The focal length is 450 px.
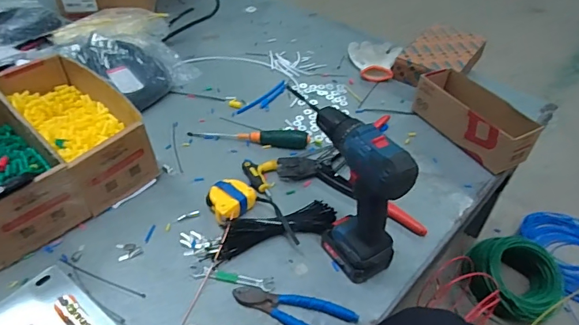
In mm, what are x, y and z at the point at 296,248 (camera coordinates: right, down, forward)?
(10, 126, 655)

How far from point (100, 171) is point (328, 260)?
0.360 metres

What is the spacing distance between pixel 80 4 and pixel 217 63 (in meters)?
0.442

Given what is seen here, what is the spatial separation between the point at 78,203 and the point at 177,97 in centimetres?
36.1

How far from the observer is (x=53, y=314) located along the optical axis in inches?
21.97

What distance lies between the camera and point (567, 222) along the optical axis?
1.300m

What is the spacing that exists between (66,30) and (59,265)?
70.0 cm

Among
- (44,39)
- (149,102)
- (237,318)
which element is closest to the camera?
(237,318)

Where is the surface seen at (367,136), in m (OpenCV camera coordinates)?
(0.089, -0.030, 0.513)

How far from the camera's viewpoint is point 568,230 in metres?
1.274

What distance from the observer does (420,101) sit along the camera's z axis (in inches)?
35.22

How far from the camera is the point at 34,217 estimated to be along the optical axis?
1.997 feet

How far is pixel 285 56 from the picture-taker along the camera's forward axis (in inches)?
42.49

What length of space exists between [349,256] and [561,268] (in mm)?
801

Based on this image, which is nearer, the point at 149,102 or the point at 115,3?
the point at 149,102

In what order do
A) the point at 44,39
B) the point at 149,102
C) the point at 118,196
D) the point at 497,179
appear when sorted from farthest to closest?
the point at 44,39, the point at 149,102, the point at 497,179, the point at 118,196

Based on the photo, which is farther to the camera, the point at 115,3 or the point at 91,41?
the point at 115,3

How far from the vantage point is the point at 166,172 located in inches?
30.18

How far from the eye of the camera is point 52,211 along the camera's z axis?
626 millimetres

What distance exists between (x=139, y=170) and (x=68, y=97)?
0.828ft

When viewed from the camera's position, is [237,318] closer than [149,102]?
Yes

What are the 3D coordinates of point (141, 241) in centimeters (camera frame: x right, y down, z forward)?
(-21.9, 11.6, 65.8)

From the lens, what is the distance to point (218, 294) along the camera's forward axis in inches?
23.40
